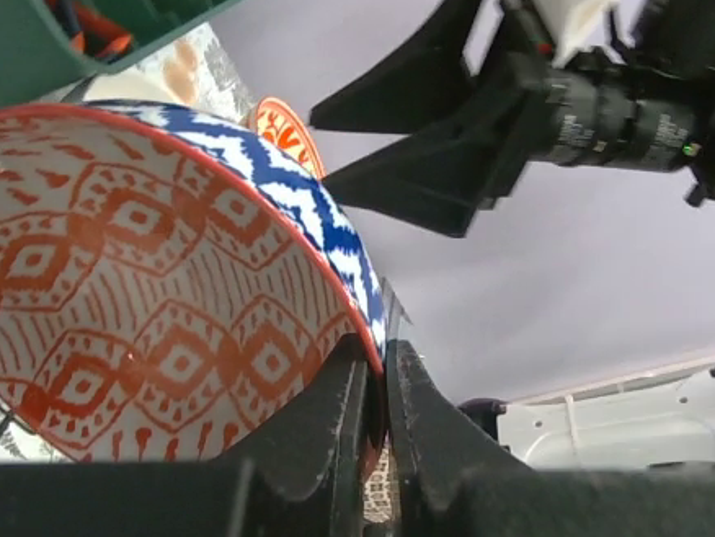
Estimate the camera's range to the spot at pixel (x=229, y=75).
Around 62.7 centimetres.
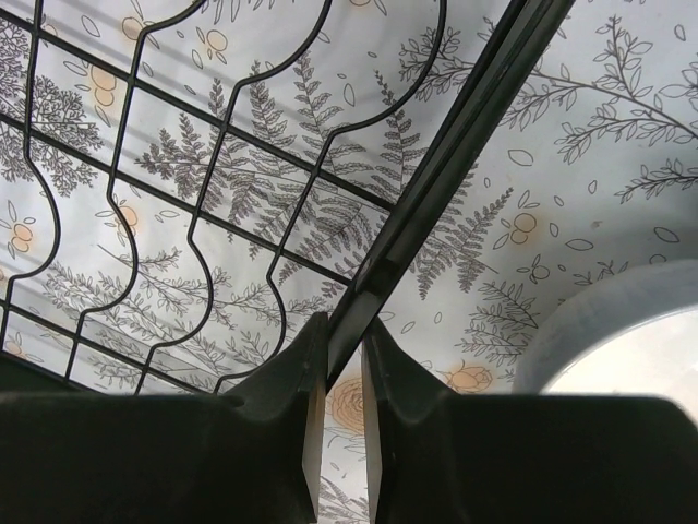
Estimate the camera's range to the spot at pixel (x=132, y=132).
Around 18.1 centimetres.
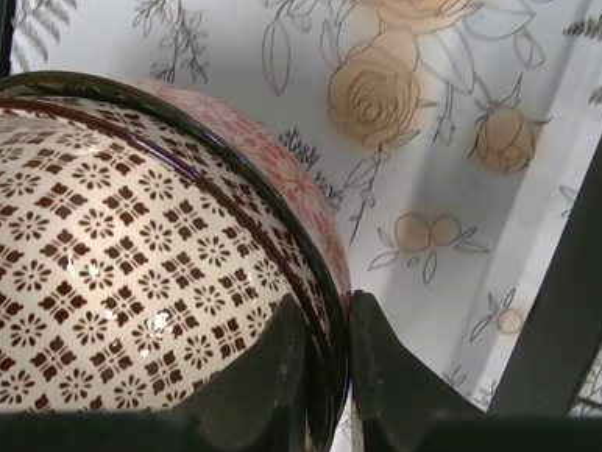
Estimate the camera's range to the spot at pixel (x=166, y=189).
Around 16.6 centimetres.
